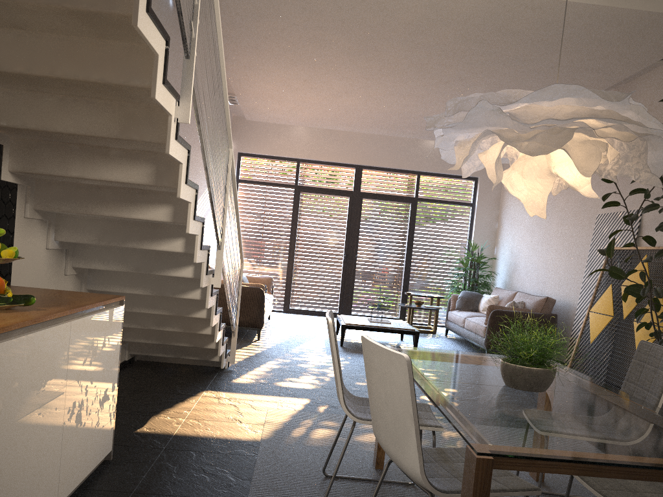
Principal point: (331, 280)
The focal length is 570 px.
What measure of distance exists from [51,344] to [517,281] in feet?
28.0

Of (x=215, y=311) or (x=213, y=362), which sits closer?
(x=215, y=311)

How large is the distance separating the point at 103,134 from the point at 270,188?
827cm

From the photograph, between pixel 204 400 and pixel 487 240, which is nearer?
pixel 204 400

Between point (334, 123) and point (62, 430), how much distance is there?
26.8ft

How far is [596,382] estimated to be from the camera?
2816mm

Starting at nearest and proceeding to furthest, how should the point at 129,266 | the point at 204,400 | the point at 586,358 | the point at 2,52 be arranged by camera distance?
the point at 2,52 → the point at 129,266 → the point at 204,400 → the point at 586,358

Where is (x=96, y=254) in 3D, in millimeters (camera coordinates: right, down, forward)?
(-1547, -172, 3778)

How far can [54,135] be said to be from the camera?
2682 millimetres

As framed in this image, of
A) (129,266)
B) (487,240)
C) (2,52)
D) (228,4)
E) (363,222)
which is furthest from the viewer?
(363,222)

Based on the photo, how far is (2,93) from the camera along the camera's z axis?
8.42 ft

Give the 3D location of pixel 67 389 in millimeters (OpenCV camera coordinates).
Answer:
(-1097, 454, 2383)

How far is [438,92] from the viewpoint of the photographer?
7.44 m

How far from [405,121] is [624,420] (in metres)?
7.68

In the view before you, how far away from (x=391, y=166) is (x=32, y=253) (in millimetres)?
8202

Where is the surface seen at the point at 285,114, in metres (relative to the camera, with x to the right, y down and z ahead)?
(-0.75, -2.73, 9.45)

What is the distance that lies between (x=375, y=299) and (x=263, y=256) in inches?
89.6

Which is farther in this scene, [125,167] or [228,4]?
[228,4]

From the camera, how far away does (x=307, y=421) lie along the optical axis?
4.08m

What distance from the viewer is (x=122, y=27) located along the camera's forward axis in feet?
7.01

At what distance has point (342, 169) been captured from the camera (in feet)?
35.6

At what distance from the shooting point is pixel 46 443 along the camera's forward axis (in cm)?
222

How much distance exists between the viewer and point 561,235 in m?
8.13
